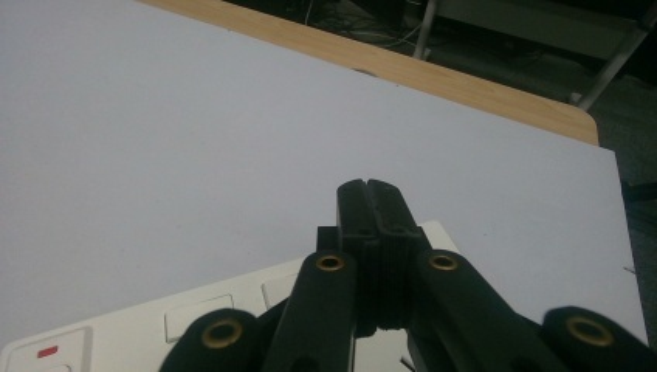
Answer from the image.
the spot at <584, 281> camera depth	208 mm
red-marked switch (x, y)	<48, 351>
